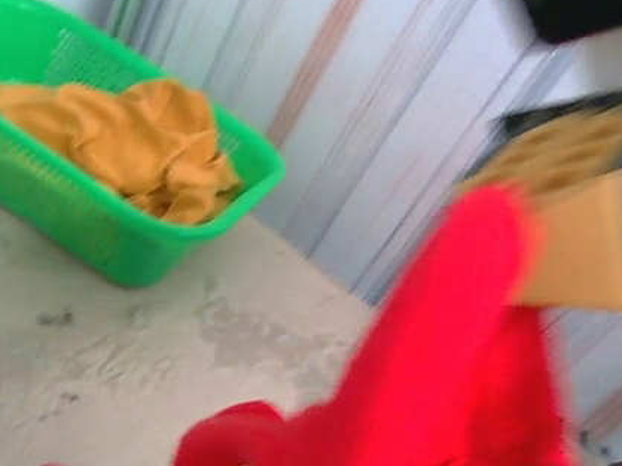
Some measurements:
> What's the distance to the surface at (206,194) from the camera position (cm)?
about 51.1 centimetres
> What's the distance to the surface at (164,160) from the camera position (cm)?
about 56.2 centimetres
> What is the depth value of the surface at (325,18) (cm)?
about 69.0 centimetres
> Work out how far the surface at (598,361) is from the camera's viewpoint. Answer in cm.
about 67.4 centimetres
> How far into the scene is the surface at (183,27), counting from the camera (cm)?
about 75.8 centimetres
